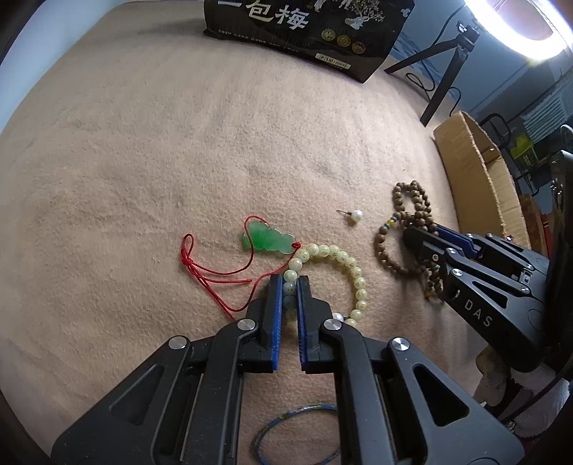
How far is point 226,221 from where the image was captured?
0.127 metres

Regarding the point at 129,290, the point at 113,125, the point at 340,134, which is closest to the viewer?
the point at 129,290

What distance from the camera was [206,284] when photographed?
4.25 inches

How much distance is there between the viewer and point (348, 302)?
13.4 centimetres

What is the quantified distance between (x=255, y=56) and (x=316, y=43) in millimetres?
76

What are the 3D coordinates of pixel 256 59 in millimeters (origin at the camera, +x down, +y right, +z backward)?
(-184, -34, -191)

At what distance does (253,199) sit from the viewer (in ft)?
0.450

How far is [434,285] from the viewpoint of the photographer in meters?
0.155

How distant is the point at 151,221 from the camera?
0.370 feet

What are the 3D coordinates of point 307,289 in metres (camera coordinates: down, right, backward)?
(0.031, 0.010, -0.104)

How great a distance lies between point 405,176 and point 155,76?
0.263m

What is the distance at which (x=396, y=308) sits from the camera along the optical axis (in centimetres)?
14.3

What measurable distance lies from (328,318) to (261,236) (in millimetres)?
64

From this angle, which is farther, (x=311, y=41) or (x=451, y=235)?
(x=311, y=41)

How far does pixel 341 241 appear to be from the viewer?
0.481 feet

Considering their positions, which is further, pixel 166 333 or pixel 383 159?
pixel 383 159

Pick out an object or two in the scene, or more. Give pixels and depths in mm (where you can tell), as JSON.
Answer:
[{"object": "tan blanket", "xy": [143, 143], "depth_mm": 124}, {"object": "green pendant", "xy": [267, 238], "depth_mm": 130}, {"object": "single pearl stud", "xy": [356, 215], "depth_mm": 151}, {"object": "thin blue bangle", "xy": [297, 433]}, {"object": "pale bead bracelet", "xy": [333, 275]}]

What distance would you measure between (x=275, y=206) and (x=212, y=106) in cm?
10.0
